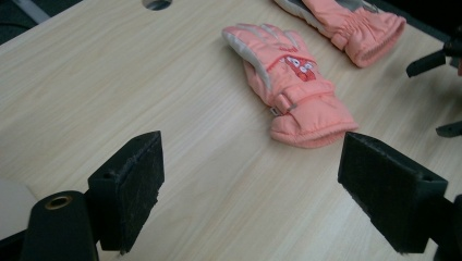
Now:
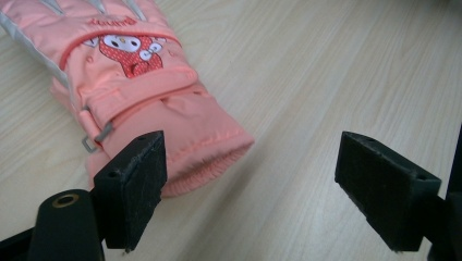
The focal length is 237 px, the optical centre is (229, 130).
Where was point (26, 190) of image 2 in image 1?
[159, 236]
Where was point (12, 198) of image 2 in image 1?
[151, 240]
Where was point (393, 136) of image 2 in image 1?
hidden
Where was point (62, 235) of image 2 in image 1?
on the gripper
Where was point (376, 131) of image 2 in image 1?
hidden
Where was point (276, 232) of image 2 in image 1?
out of view
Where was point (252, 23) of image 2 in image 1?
hidden
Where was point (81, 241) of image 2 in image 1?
on the gripper
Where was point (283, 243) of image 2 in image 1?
out of view
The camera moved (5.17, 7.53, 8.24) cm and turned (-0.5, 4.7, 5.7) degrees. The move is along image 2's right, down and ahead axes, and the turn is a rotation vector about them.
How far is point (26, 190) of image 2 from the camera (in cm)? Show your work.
Match in image 1: (159, 236)
Lens distortion: small
Corrected for the turn = (159, 236) rotated by (0.5, -4.7, -5.7) degrees = (149, 244)
Shift in x = 149 - 26 = 123 px
Pixels from centre = 149 - 229 = -80 px
Depth = (focal length × move right - pixels from centre × move ahead) / shift = (237 × 5.17 - (-80) × 8.24) / 123 = (1225.29 - (-659.2)) / 123 = 1884.49 / 123 = 15.3 cm
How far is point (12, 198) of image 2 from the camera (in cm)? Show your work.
Match in image 1: (151, 240)
Lens distortion: small
Corrected for the turn = (151, 240) rotated by (0.5, -4.7, -5.7) degrees = (141, 249)
Shift in x = 141 - 12 = 129 px
Pixels from centre = 141 - 229 = -88 px
Depth = (focal length × move right - pixels from centre × move ahead) / shift = (237 × 5.17 - (-88) × 8.24) / 129 = (1225.29 - (-725.12)) / 129 = 1950.41 / 129 = 15.1 cm
